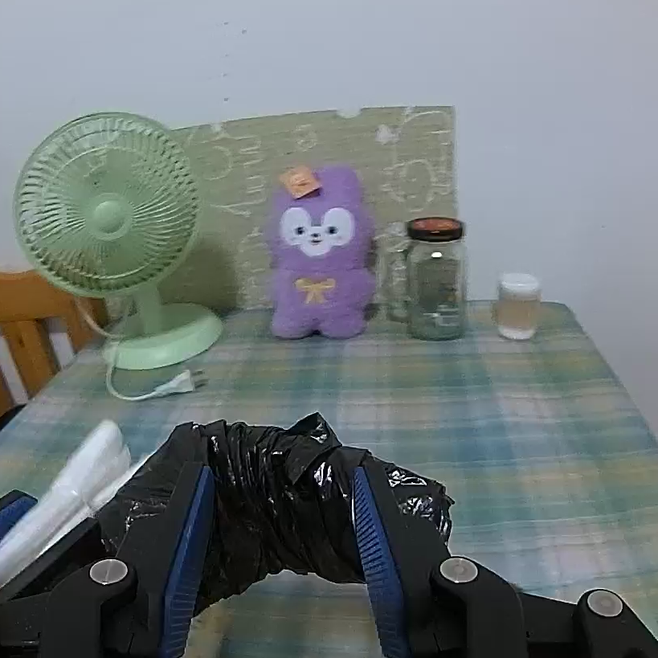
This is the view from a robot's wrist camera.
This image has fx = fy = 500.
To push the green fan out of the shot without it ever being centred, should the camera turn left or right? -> Right
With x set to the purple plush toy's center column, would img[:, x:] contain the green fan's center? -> No
